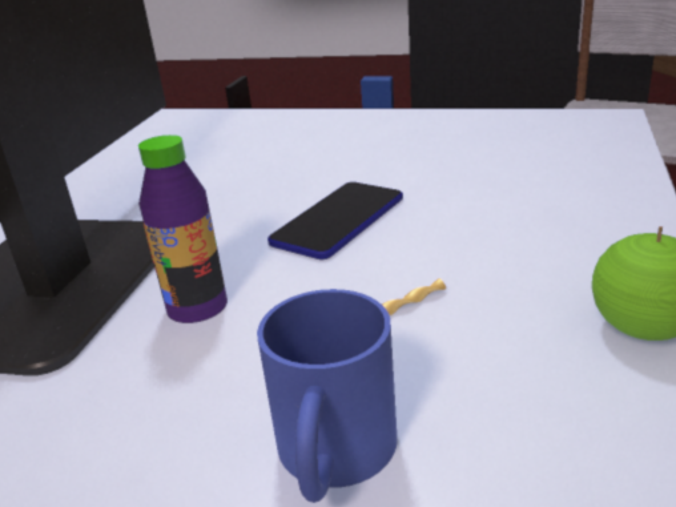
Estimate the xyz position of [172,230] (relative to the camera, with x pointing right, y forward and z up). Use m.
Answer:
(-0.115, 0.449, 0.016)

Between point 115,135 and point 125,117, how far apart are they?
0.091 ft

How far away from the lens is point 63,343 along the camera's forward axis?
0.461 m

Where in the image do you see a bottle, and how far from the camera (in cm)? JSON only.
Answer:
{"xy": [180, 233], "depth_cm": 45.1}

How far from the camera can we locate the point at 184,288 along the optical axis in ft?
1.549

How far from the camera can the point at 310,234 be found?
578mm

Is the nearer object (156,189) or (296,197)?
(156,189)

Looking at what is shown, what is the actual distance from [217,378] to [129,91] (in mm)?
368

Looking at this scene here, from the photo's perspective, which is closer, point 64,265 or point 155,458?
point 155,458

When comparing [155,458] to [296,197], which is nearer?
[155,458]

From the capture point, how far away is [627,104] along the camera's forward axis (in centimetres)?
202.8

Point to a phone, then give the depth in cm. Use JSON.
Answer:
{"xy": [334, 220], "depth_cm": 59.9}

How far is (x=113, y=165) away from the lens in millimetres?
803

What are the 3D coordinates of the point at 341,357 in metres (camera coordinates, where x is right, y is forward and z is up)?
(0.002, 0.383, -0.061)

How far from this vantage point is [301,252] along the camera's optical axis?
56.0 cm

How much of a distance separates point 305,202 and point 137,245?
0.558ft

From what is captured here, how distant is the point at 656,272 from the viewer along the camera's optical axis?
0.390 metres

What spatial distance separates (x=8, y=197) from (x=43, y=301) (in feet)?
0.288

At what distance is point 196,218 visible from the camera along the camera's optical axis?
454 millimetres

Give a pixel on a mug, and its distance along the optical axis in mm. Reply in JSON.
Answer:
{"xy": [338, 387], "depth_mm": 311}
